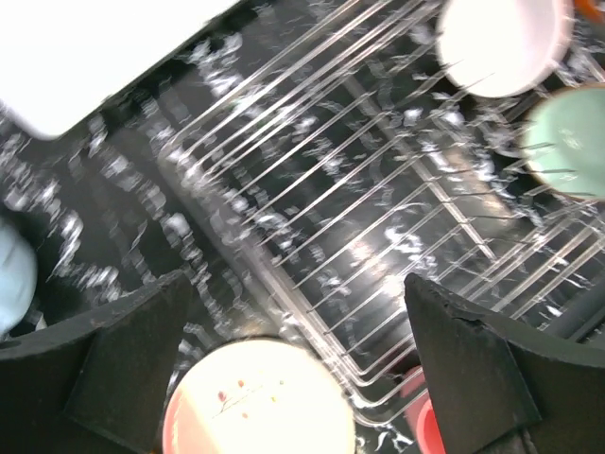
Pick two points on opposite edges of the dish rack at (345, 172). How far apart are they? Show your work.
Real size ~ 49.4 cm
Edge pixels: (263, 304), (587, 54)
Size in the image = sqrt((587 - 263)**2 + (304 - 54)**2) = 409 px
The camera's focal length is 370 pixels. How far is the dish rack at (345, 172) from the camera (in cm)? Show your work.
Depth = focal length * real size / size in the image = 370 * 49.4 / 409 = 44.7 cm
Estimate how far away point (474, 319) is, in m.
0.095
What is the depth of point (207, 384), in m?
0.408
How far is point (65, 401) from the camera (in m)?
0.070
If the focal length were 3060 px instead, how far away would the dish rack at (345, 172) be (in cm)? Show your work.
Depth = focal length * real size / size in the image = 3060 * 49.4 / 409 = 369.6 cm
